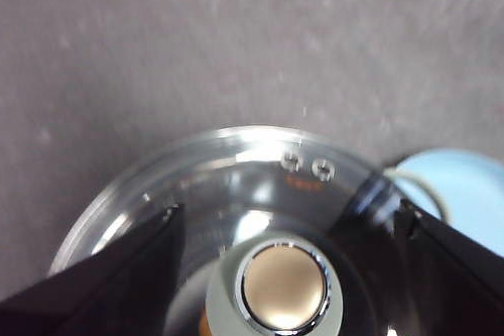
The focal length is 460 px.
The width of the knob at <284, 288> is 3.8 centimeters.
Measured from the camera, the knob at <284, 288> is 21.1 centimeters away.
